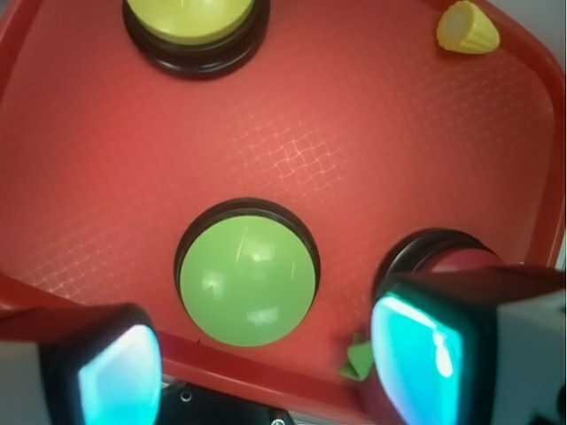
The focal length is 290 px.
To grasp the green button at (247, 282), the gripper must open about 7.1 cm.
